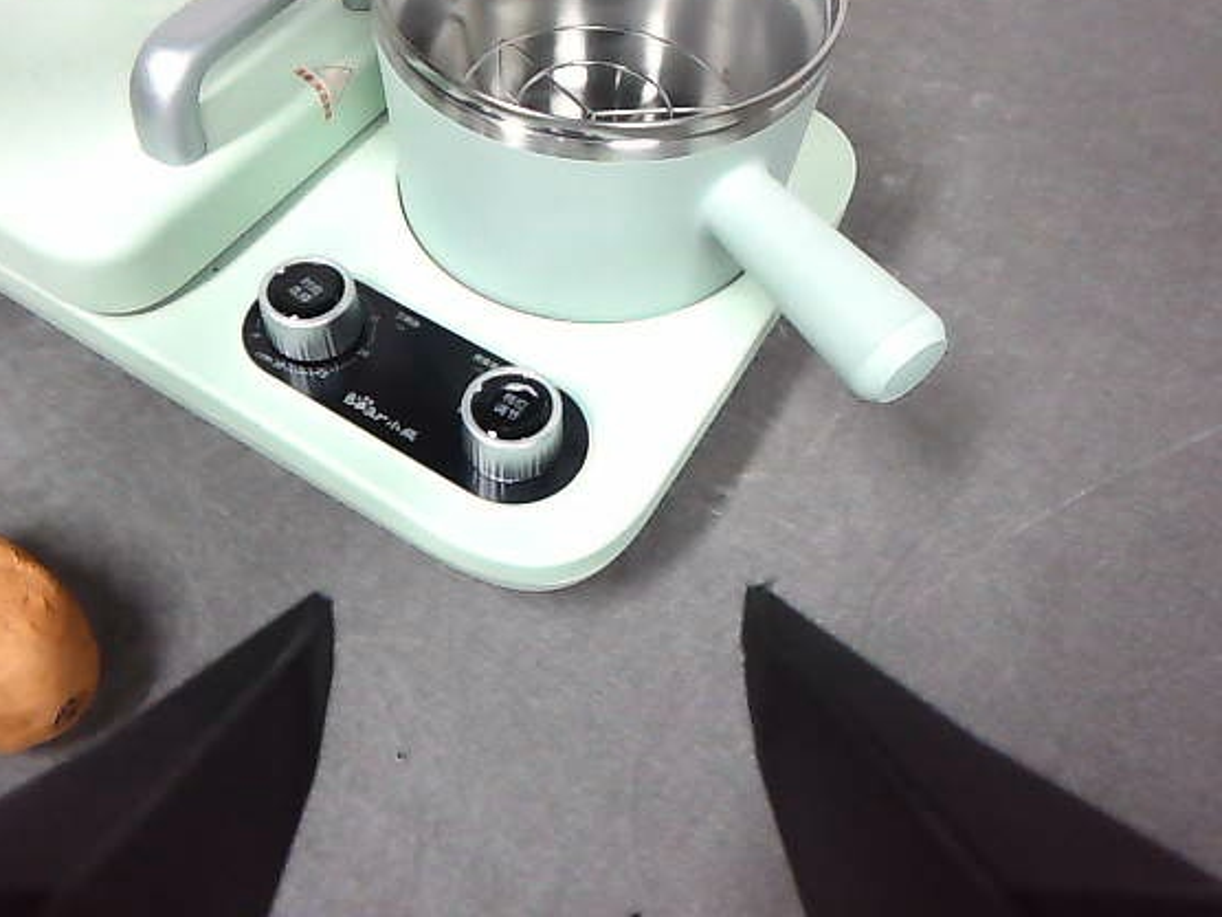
Prompt: If you stretched a string from the knob at (510, 405) straight to the lid at (678, 93), how long would it be? Tell me briefly.
Response: roughly 152 millimeters

Prompt: how wide the knob at (510, 405) is? Tell me briefly.
Response: Best guess: 31 millimeters.

Prompt: Which sits further from the lens, the lid at (678, 93) or the knob at (510, 405)? Answer in a sentence.
Response: The lid is further.

